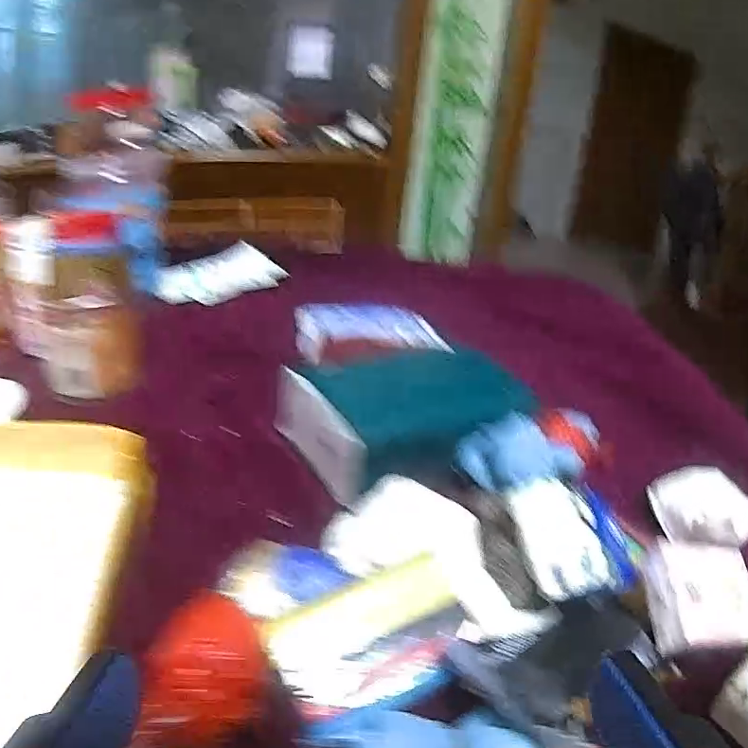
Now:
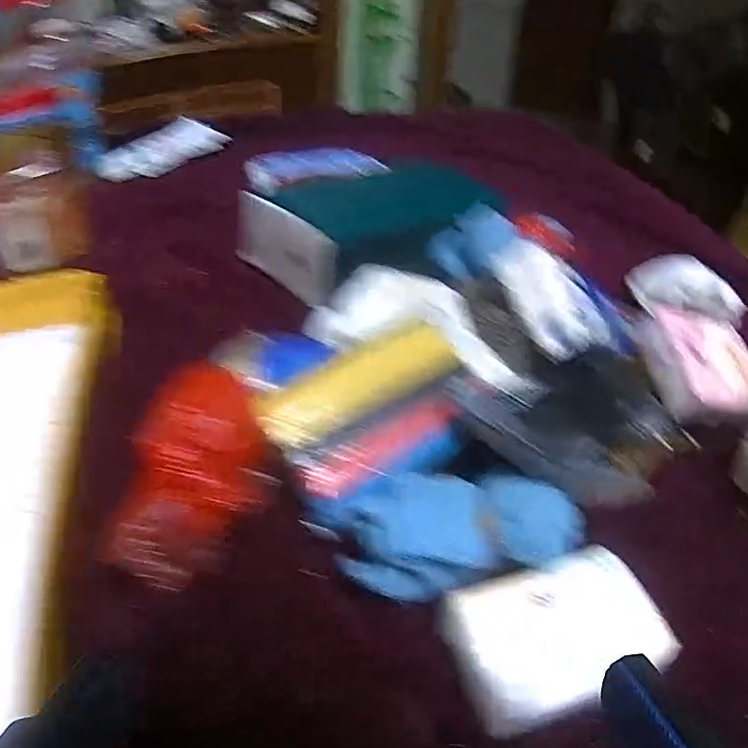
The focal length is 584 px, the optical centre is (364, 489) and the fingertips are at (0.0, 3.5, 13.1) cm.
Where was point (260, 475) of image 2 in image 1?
[260, 699]
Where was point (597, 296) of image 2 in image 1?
[607, 528]
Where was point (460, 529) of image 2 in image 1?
out of view
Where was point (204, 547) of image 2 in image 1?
out of view
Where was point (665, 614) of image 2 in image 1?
out of view
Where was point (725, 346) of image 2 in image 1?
[728, 576]
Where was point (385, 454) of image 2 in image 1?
[375, 690]
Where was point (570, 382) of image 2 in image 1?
[563, 623]
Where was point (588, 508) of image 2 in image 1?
out of view
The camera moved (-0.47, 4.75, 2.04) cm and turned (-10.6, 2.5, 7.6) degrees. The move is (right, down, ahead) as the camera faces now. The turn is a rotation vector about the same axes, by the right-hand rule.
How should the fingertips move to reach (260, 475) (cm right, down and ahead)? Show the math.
In image 1: (260, 699)
Lens distortion: too large to triangulate
Depth ~ 19.2 cm
Right of the camera = (x - centre x) * depth / focal length = (260 - 364) * 19.2 / 584 = -3.4 cm
Down from the camera = (y - centre y) * depth / focal length = (475 - 489) * 19.2 / 584 = -0.5 cm
Offset = (right, down, depth) - fingertips = (-3.4, -0.5, 19.2) - (0.0, 3.5, 13.1) = (-3.4, -4.0, 6.1) cm
Between the fingers? no
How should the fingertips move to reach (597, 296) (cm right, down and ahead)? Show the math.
In image 1: (607, 528)
Lens distortion: too large to triangulate
Depth ~ 25.0 cm
Right of the camera ~ 11.0 cm
Down from the camera ~ -9.1 cm
Offset = (right, down, depth) - fingertips = (11.0, -9.1, 25.0) - (0.0, 3.5, 13.1) = (11.0, -12.6, 11.9) cm
Between the fingers? no
